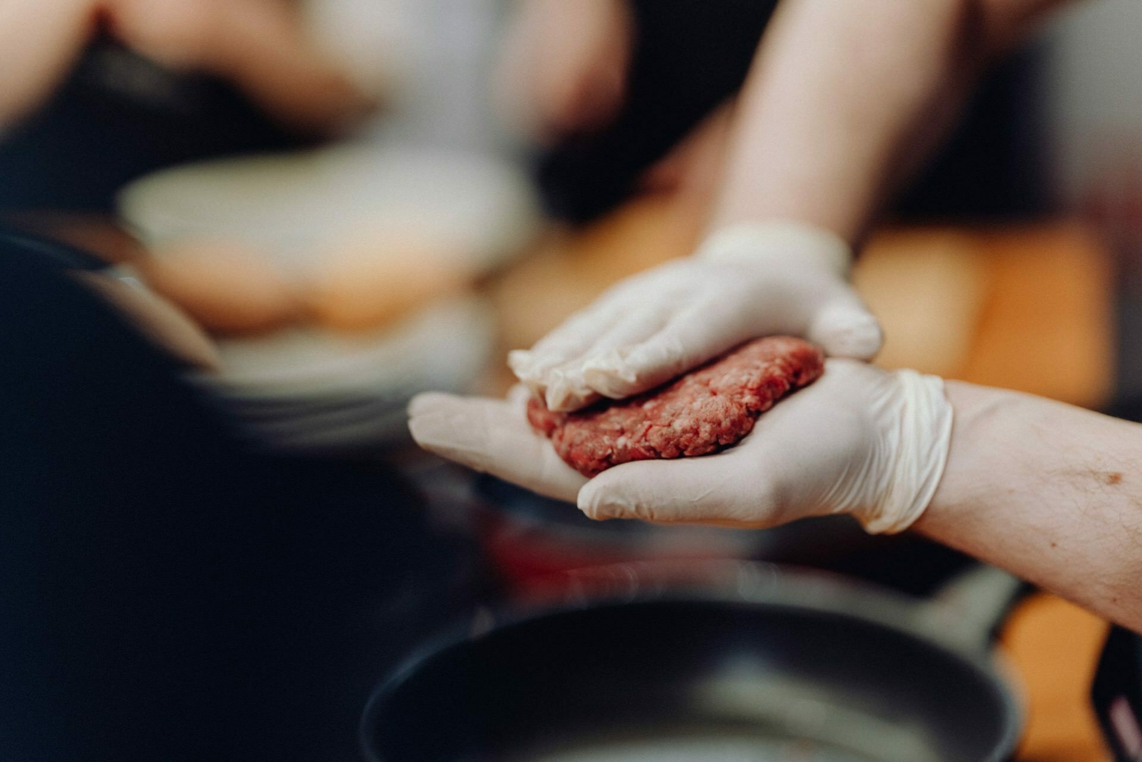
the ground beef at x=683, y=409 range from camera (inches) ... 15.2
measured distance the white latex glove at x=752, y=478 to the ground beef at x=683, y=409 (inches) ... 1.3
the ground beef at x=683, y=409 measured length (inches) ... 3.8
